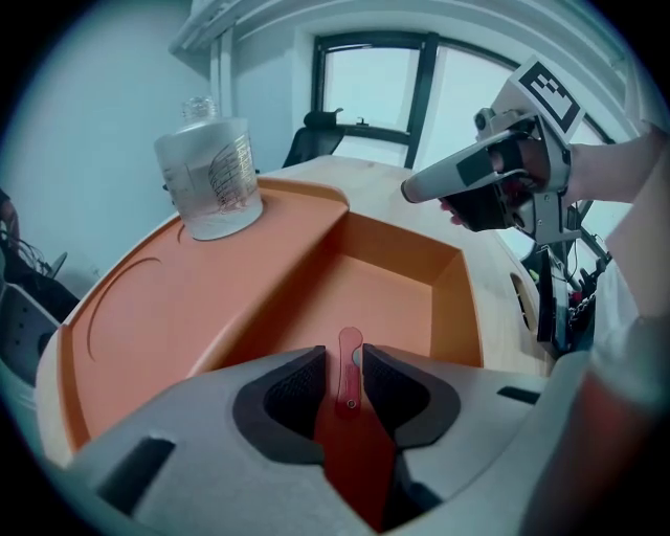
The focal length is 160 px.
Check whether the distance from the camera to the spot at pixel (x=260, y=148) is below 200cm. Format: JSON
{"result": true}
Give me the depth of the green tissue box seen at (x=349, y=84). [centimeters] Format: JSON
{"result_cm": null}
How far is the spot at pixel (x=377, y=305) from me, looking through this camera (centimeters)? Format: JSON
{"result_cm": 14}
Checking: how far is the spot at pixel (x=428, y=149) from the orange box seen at (x=393, y=298) (centimeters)? Format: JSON
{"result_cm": 140}
